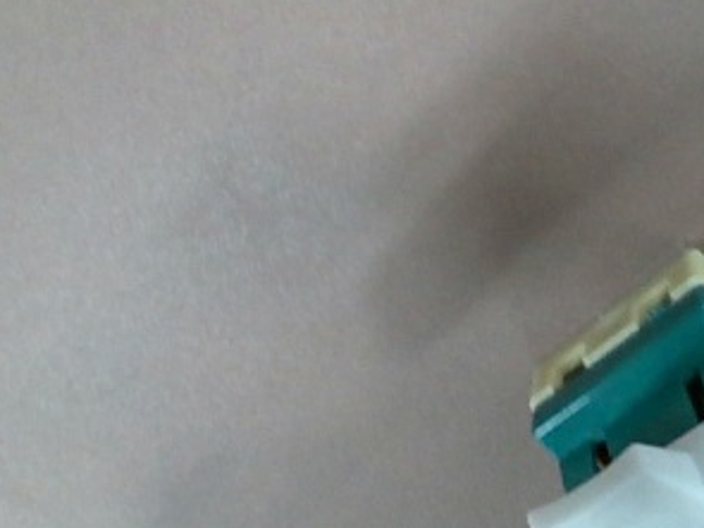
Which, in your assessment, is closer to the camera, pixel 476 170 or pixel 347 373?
pixel 476 170

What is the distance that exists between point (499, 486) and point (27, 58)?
0.14 metres

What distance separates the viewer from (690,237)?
0.581 ft

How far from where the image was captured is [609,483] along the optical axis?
0.14 m

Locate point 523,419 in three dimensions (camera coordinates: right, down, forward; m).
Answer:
(0.038, 0.034, 0.202)

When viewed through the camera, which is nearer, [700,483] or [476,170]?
[700,483]

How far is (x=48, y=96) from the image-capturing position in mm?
202

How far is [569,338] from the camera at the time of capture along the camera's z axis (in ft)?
0.63

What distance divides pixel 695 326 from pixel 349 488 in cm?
9.7

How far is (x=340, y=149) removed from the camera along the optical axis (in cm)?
19.0

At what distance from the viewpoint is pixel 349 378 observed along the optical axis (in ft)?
0.69

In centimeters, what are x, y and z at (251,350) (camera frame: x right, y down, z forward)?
(-2.2, 1.9, 21.4)

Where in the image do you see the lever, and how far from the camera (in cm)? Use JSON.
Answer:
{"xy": [659, 510], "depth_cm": 14.0}

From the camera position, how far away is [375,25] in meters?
0.18

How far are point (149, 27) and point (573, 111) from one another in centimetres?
8.7

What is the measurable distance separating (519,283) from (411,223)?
0.084 ft

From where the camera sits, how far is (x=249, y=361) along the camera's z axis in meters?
0.21

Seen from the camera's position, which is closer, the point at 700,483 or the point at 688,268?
the point at 700,483
